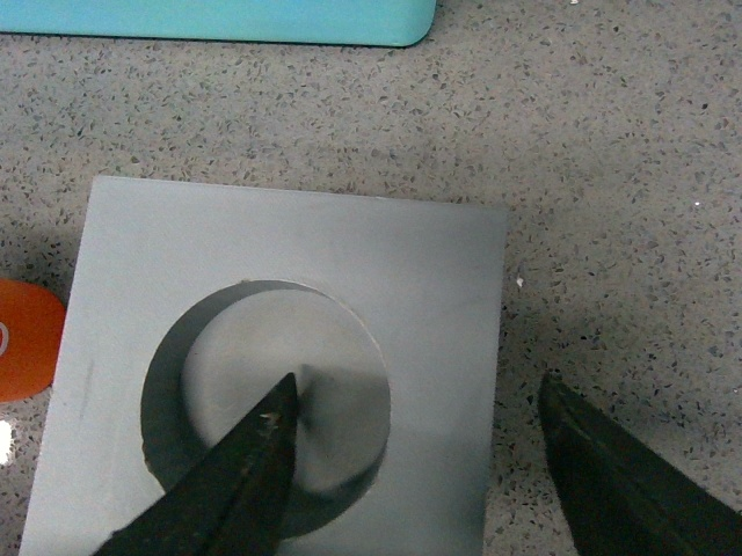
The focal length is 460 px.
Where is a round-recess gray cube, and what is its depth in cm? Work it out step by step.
Position in the image: (439, 265)
Edges: (57, 365), (493, 397)
Size in the image = √((493 − 57)² + (397 − 365)²) = 437 px
Real size ≈ 9.1 cm
Distance from the camera = focal length × real size ÷ size in the image = 460 × 9.1 ÷ 437 = 9.6 cm
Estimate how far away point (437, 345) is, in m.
0.090
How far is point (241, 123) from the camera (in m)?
0.187
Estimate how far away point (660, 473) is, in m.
0.070
